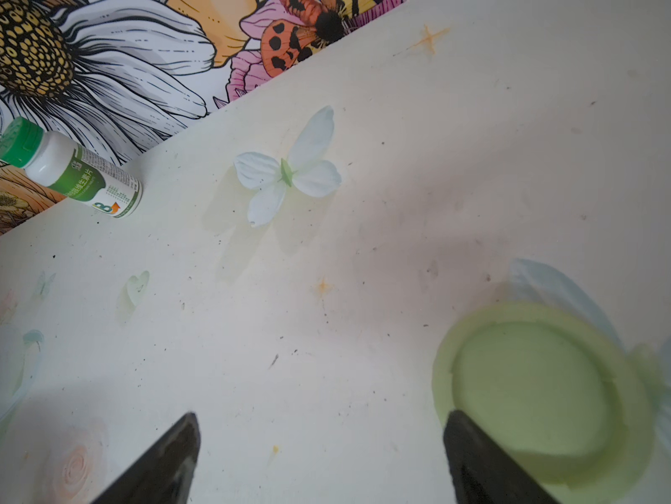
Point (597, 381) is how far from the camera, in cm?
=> The distance from the camera to point (597, 381) is 13 centimetres.
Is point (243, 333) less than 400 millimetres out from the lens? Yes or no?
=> Yes.
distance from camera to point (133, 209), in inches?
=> Seen from the camera, point (133, 209) lies at a depth of 13 inches.
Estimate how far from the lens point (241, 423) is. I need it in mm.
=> Point (241, 423) lies at roughly 190 millimetres from the camera.
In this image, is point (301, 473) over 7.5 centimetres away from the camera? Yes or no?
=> Yes.
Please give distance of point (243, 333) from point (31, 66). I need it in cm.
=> The straight-line distance between point (243, 333) and point (31, 66) is 32 centimetres.
